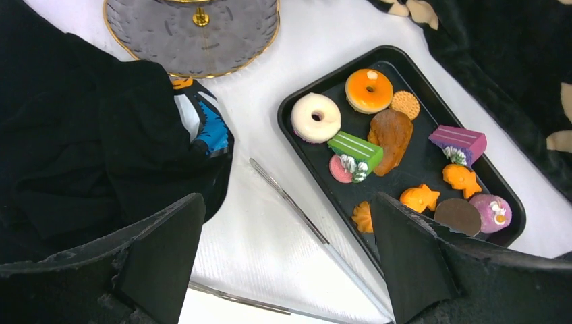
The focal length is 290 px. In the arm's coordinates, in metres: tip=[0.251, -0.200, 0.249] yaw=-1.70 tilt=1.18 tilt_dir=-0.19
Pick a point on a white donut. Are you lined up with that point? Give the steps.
White donut: pixel (314, 106)
Where the gripper would land if it went straight down: (260, 230)
Error right in the image ≈ 0.068 m
Error up in the image ≈ 0.164 m
Image right, in the arm's axes = (cos(yaw), sin(yaw)) = (cos(-1.70), sin(-1.70)) = (-0.129, -0.992)
Image up, in the arm's axes = (-sin(yaw), cos(yaw)) = (0.992, -0.129)
Move = error right × image right + error up × image up = 0.068 × (-0.129, -0.992) + 0.164 × (0.992, -0.129) = (0.154, -0.089) m
New position = tip + move = (0.251, -0.200) + (0.154, -0.089) = (0.405, -0.289) m
Length of the move = √(0.154² + (-0.089)²) = 0.178 m
Lined up (within 0.02 m)? 0.178 ≥ 0.02, so no
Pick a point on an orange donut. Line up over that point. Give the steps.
Orange donut: pixel (368, 84)
Where the gripper would land if it went straight down: (260, 230)
Error right in the image ≈ 0.151 m
Error up in the image ≈ 0.206 m
Image right, in the arm's axes = (cos(yaw), sin(yaw)) = (cos(-1.70), sin(-1.70)) = (-0.129, -0.992)
Image up, in the arm's axes = (-sin(yaw), cos(yaw)) = (0.992, -0.129)
Move = error right × image right + error up × image up = 0.151 × (-0.129, -0.992) + 0.206 × (0.992, -0.129) = (0.185, -0.176) m
New position = tip + move = (0.251, -0.200) + (0.185, -0.176) = (0.436, -0.376) m
Length of the move = √(0.185² + (-0.176)²) = 0.255 m
Already lined up (within 0.02 m)? 0.255 ≥ 0.02, so no
